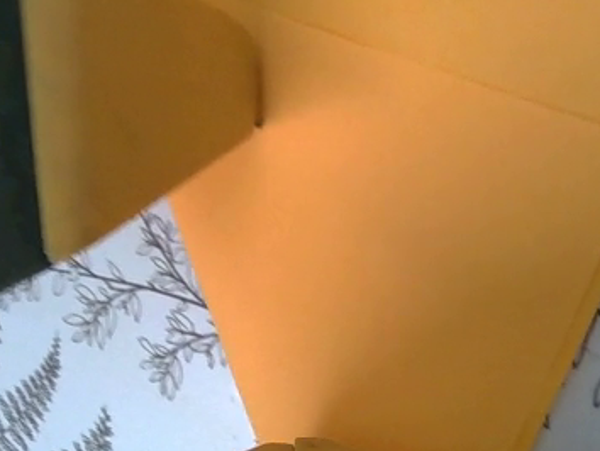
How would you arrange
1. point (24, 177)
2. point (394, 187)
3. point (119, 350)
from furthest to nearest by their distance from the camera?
point (119, 350), point (394, 187), point (24, 177)

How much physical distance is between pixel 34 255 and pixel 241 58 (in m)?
0.040

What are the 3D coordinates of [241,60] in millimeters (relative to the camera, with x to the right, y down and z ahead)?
(-8, -23, 92)

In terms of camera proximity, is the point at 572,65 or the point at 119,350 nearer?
the point at 572,65

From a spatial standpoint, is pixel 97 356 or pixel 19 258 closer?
pixel 19 258

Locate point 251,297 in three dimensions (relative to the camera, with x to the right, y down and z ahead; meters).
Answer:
(-0.008, 0.011, 0.104)

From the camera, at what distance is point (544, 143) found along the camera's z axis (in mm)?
76

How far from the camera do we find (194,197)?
0.108 metres

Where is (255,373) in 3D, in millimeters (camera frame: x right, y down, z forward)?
(-7, 24, 106)

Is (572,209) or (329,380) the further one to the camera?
(329,380)

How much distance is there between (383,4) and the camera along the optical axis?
85mm

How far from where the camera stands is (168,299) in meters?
0.116

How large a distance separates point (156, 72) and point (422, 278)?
4.2 cm

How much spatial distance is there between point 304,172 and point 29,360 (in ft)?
0.275

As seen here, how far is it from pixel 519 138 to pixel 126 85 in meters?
0.045

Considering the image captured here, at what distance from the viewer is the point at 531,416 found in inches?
3.25

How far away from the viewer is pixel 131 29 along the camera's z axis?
0.071m

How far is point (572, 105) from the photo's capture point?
74 mm

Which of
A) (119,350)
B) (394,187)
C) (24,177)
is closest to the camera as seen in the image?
(24,177)

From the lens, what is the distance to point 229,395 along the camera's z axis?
111 millimetres

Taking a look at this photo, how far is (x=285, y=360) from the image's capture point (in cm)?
10.2

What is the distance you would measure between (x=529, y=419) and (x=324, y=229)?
0.120ft
